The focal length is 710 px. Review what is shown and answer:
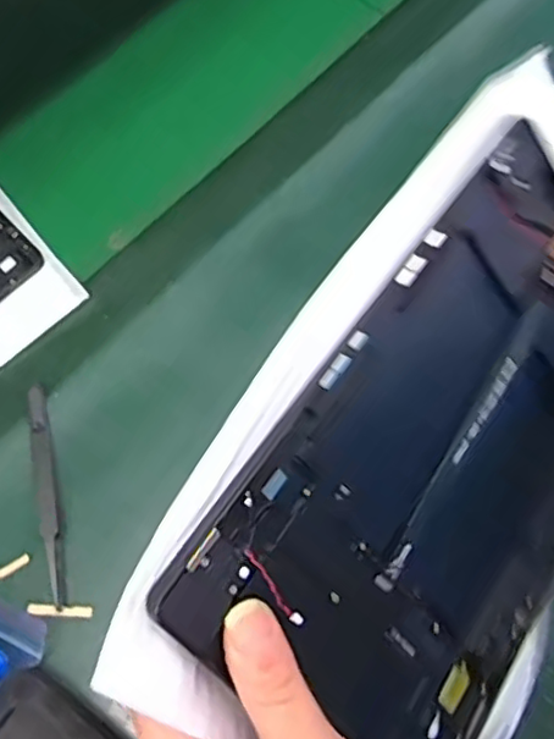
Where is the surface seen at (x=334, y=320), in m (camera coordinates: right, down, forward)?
(0.022, -0.020, 0.279)

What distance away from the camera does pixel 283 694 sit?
220mm

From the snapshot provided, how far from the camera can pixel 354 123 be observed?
44.5 centimetres

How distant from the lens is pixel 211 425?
1.305 feet

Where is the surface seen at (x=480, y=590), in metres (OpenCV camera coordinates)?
(0.080, 0.087, 0.304)

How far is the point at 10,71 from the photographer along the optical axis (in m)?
0.668

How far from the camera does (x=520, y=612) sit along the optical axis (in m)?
0.320

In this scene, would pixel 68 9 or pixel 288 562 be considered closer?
pixel 288 562

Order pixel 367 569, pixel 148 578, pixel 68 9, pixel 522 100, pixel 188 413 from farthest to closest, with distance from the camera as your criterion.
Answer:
pixel 68 9
pixel 188 413
pixel 522 100
pixel 367 569
pixel 148 578

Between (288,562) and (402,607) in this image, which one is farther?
(402,607)

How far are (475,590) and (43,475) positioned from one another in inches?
8.40

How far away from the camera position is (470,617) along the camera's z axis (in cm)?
30.1

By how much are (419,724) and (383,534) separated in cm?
7.7

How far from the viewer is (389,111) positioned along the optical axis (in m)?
0.453

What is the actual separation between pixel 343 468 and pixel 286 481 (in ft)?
0.086

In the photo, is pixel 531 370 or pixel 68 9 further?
pixel 68 9

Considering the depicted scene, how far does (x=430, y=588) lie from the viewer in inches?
11.17

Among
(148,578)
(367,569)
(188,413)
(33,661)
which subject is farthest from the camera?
(188,413)

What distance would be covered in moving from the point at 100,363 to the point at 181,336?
0.155ft

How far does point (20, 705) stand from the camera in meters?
0.330

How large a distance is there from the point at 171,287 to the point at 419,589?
21.1 cm

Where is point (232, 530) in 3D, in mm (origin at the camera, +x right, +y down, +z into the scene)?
(-14, 48, 225)

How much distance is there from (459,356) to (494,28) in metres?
0.307
